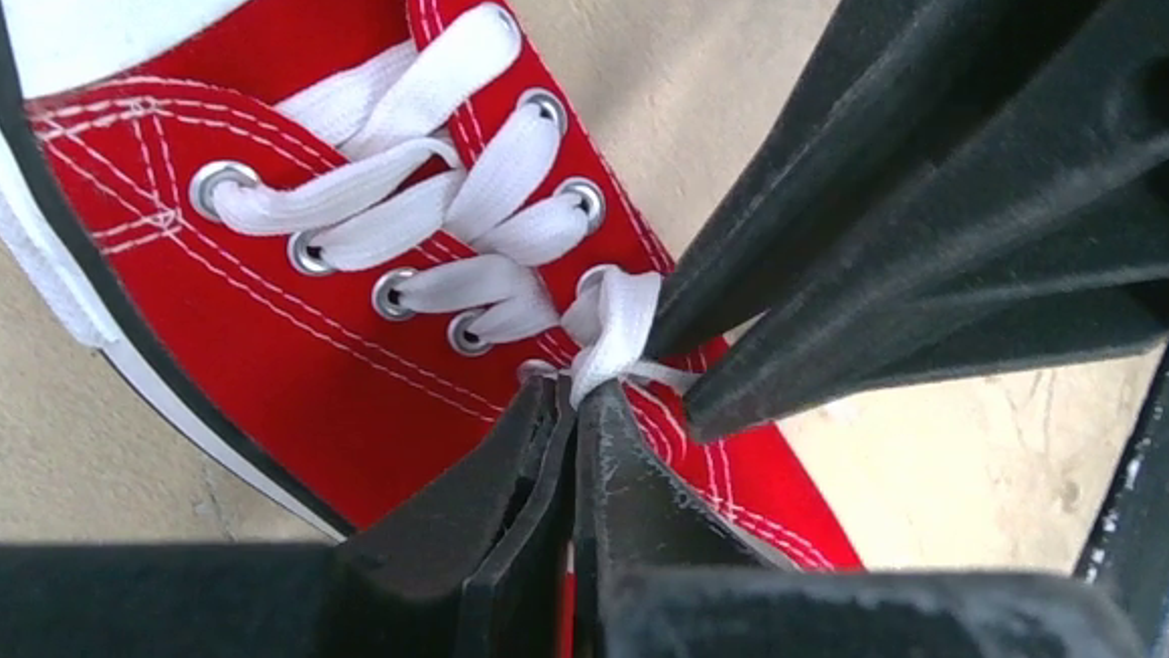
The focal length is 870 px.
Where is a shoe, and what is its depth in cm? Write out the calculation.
Position in the image: (297, 188)
Edge pixels: (94, 346), (542, 64)
Apparent span = √((542 − 94)² + (346 − 64)²) = 529 px
Real span ≈ 8.0 cm
Depth = focal length × real span ÷ apparent span = 870 × 8.0 ÷ 529 = 13.2 cm
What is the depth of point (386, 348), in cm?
14.7
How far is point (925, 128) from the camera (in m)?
0.121
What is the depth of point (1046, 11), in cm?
10.8
